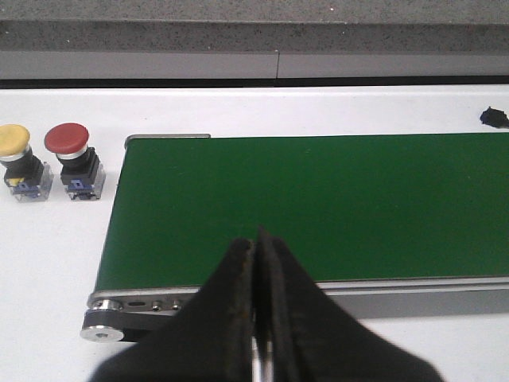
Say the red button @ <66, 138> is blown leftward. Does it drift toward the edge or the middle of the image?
the edge

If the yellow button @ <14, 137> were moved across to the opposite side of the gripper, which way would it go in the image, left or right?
right

